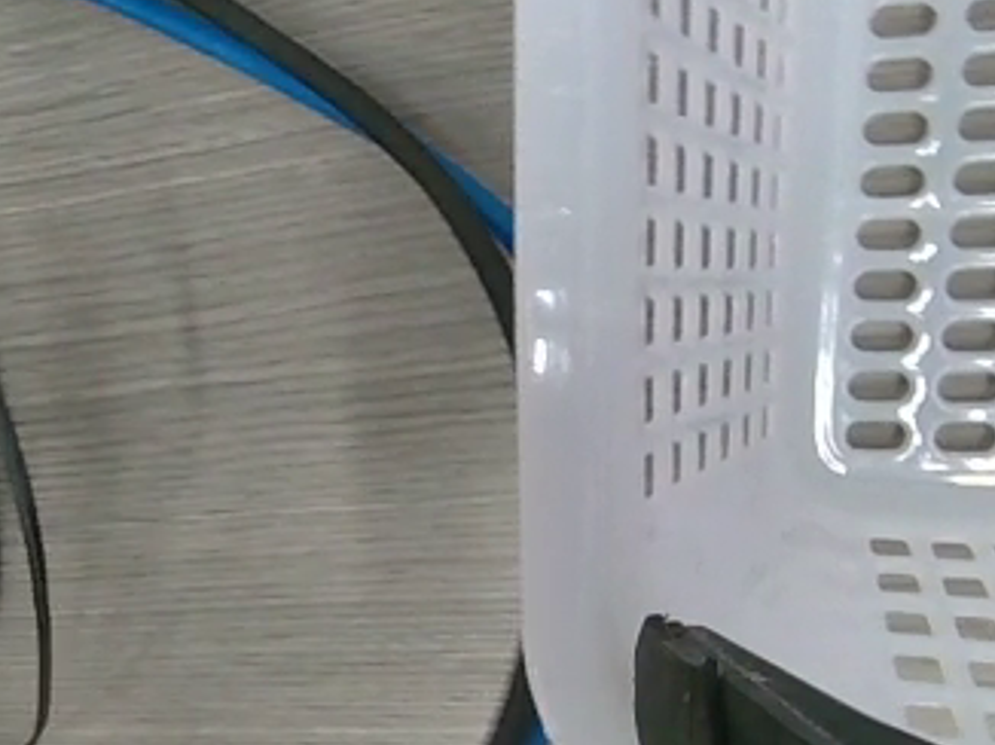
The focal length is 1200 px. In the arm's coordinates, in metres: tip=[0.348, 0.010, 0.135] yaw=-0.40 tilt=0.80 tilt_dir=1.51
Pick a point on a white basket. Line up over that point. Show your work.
White basket: pixel (904, 169)
Spot straight below the gripper: (486, 519)
Offset right in the image ≈ 0.078 m
Offset up in the image ≈ 0.071 m
Image right, in the arm's axes = (cos(yaw), sin(yaw)) = (cos(-0.40), sin(-0.40)) = (0.921, -0.389)
Image up, in the arm's axes = (-sin(yaw), cos(yaw)) = (0.389, 0.921)
Move = offset right × image right + offset up × image up = 0.078 × (0.921, -0.389) + 0.071 × (0.389, 0.921) = (0.099, 0.035) m
Goal = tip + move = (0.348, 0.010) + (0.099, 0.035) = (0.447, 0.045) m
Distance to move = √(0.099² + 0.035²) = 0.105 m
Lined up already (within 0.02 m)? 0.105 ≥ 0.02, so no
